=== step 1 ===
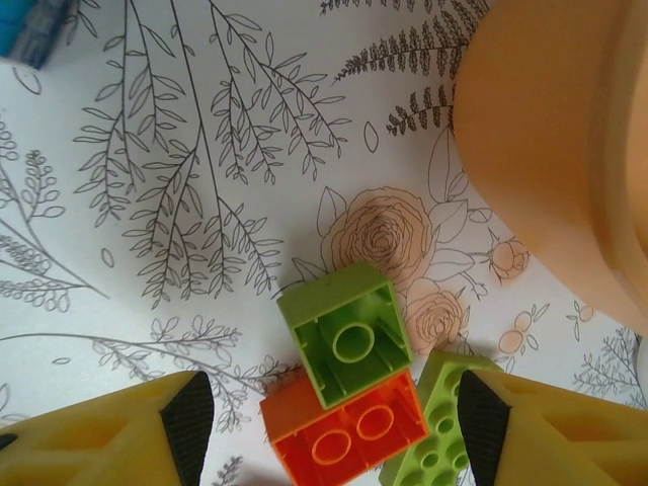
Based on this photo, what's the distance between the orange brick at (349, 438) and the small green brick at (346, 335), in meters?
0.036 m
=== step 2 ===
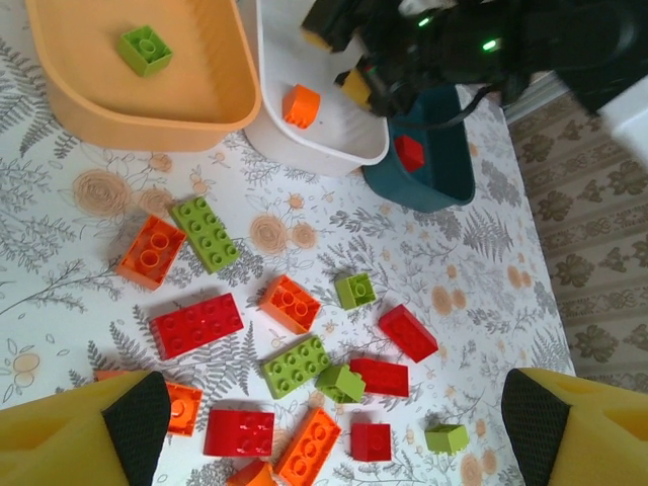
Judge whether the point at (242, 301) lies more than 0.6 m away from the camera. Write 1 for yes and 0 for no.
0
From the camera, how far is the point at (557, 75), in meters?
0.252 m
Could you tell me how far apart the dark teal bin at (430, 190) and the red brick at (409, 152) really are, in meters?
0.083 m
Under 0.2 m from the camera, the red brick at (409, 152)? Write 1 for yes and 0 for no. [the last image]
0
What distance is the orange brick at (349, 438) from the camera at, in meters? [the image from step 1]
0.127 m
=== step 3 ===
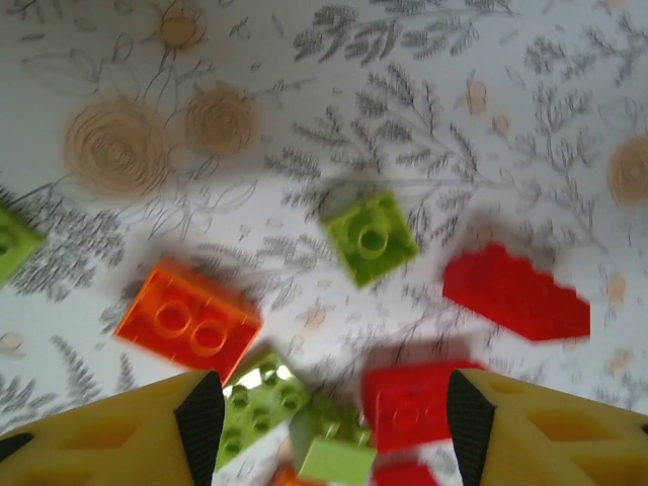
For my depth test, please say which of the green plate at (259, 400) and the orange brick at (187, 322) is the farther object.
The green plate
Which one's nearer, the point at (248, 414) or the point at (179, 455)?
The point at (179, 455)
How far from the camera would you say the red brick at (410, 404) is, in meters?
0.182 m
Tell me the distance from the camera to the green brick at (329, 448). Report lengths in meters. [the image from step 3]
0.166 m
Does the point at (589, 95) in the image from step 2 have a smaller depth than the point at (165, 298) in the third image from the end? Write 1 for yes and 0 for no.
0
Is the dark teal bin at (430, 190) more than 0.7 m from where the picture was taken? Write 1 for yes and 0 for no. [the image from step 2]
0
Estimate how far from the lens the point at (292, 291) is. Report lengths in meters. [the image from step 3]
0.184 m
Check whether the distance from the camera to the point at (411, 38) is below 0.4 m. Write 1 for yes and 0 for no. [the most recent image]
1
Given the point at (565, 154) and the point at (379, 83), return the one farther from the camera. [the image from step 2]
The point at (565, 154)
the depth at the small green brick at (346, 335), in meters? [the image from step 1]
0.120 m
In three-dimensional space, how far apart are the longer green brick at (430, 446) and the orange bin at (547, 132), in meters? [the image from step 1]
0.127 m
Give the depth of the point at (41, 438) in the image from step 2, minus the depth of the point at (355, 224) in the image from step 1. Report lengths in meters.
-0.059 m
